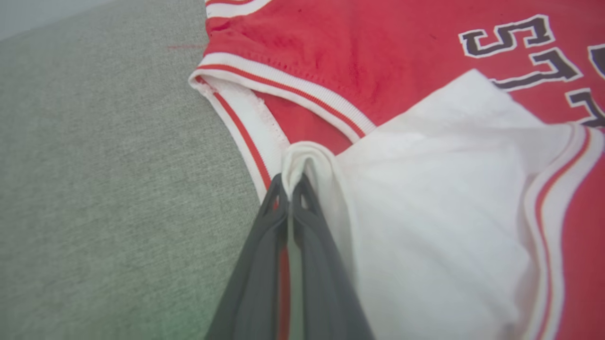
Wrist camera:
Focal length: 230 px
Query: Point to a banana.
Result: not in frame
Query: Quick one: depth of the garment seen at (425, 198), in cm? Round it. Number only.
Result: 9
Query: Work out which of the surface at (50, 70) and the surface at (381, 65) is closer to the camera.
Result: surface at (381, 65)
